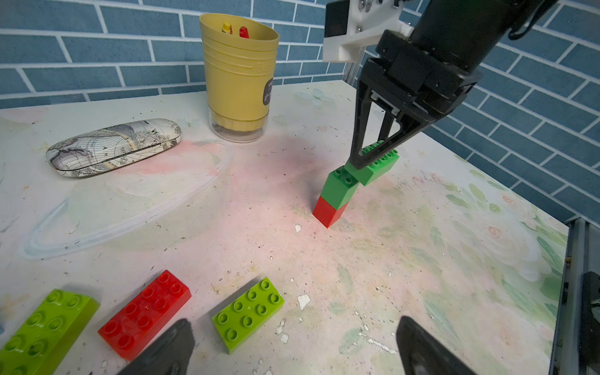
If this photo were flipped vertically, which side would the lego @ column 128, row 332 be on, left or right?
left
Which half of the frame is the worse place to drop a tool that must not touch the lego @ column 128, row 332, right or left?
left
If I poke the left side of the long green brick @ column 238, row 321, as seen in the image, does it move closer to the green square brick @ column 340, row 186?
yes
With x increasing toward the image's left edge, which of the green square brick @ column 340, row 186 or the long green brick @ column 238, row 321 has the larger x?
the long green brick
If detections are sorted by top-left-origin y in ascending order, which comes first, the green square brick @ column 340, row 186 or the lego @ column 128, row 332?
the green square brick
